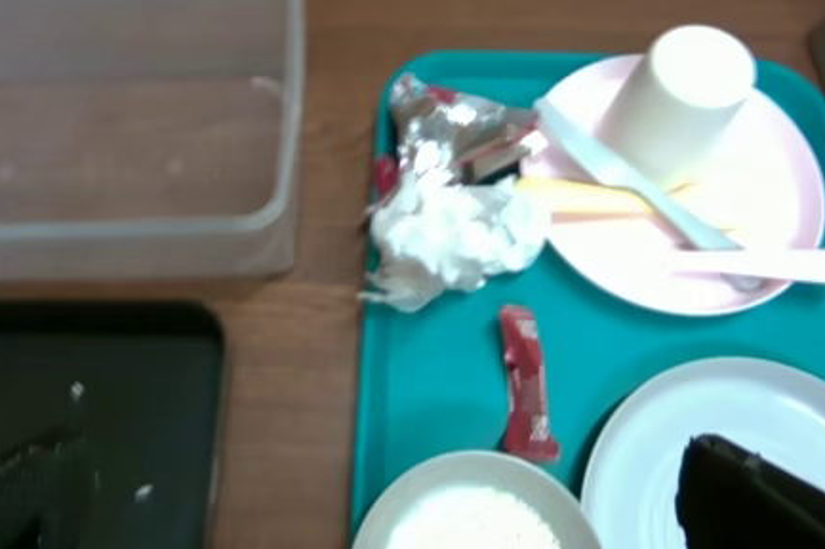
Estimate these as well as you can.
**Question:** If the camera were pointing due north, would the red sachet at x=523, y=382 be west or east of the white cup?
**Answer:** west

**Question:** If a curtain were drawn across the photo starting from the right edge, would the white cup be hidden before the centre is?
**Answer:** yes

